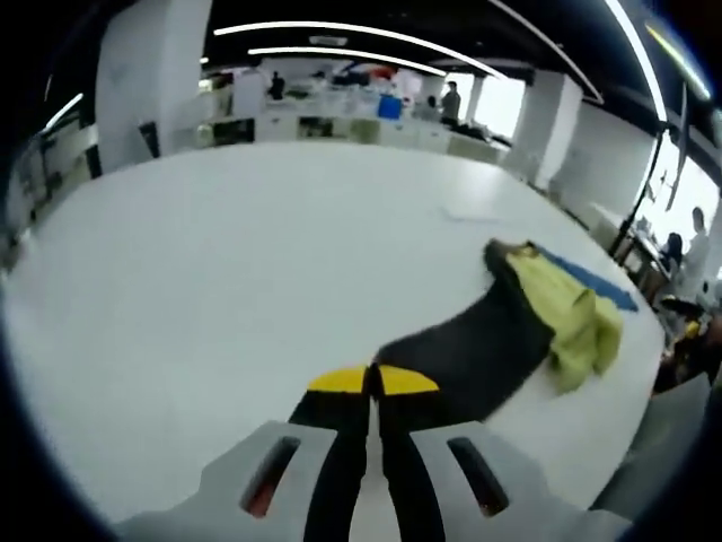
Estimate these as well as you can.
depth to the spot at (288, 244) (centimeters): 33.8
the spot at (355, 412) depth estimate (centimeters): 7.2
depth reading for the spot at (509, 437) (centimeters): 16.3
